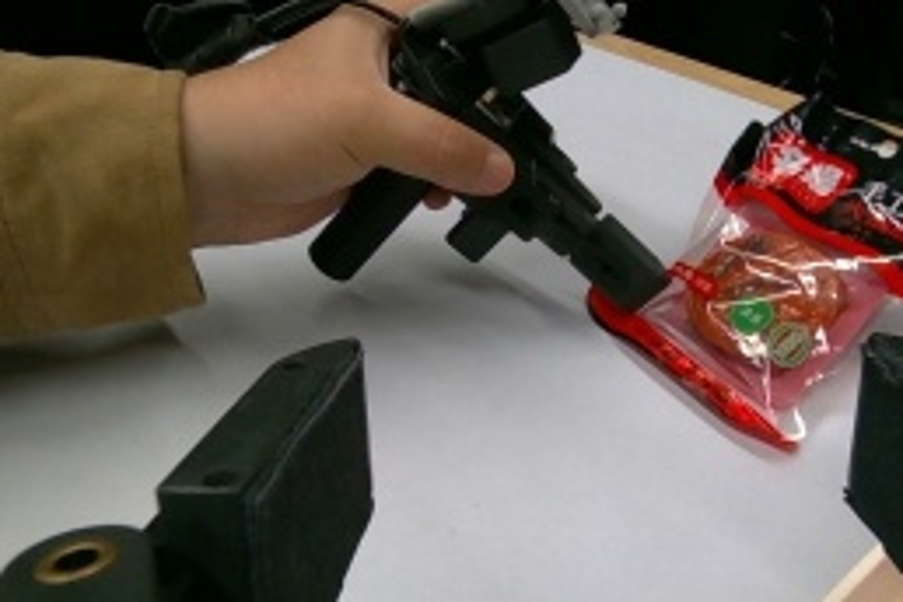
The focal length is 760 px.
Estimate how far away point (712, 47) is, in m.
1.68
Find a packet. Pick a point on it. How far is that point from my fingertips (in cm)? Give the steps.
Where the fingertips would meet: pixel (608, 377), depth ≈ 11.2 cm
Packet: pixel (845, 218), depth ≈ 31.0 cm
Forward = object depth - fingertip depth = 31.0 - 11.2 = 19.8 cm
Right of the fingertips ≈ 11.2 cm
Down from the fingertips ≈ -5.3 cm
Total distance = √(forward² + right² + down²) = √(19.8² + 11.2² + (-5.3)²) = 23.4 cm
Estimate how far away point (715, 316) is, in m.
0.31
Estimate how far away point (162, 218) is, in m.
0.27
